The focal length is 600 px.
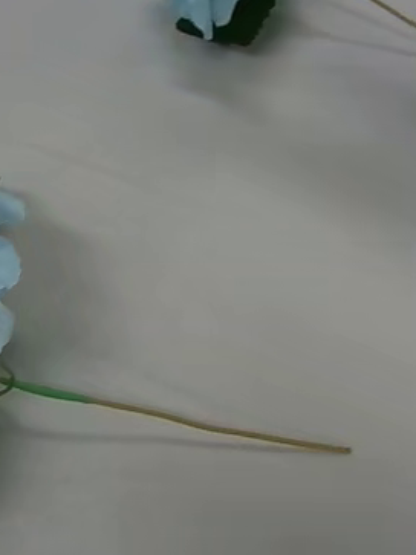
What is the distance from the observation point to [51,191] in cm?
37.7

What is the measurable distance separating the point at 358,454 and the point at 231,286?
11.9 cm

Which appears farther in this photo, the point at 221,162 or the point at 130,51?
the point at 130,51

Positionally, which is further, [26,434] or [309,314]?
[309,314]

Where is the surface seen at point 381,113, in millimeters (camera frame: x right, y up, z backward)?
(123, 116, -444)

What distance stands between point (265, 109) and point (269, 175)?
5.8 centimetres

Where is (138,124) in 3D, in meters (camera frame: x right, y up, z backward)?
(-0.047, 0.102, -0.414)

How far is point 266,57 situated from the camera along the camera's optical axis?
46.1 cm

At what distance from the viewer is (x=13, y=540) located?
27.0cm

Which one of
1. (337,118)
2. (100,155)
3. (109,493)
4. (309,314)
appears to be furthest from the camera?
(337,118)

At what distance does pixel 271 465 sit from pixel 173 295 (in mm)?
111

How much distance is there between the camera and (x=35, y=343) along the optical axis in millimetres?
324

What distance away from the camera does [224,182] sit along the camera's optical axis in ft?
1.300

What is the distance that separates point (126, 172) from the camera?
0.392 metres

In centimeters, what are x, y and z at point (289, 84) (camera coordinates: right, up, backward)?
(5.9, 13.8, -44.9)

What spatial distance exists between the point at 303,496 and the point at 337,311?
0.366 ft

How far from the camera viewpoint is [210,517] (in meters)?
0.286

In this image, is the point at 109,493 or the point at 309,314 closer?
the point at 109,493

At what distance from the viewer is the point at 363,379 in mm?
334

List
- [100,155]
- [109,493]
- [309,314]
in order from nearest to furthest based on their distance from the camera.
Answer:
[109,493], [309,314], [100,155]

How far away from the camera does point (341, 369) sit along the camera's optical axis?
13.22 inches

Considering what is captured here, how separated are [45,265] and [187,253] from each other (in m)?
0.084

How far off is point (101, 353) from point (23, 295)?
0.058 m
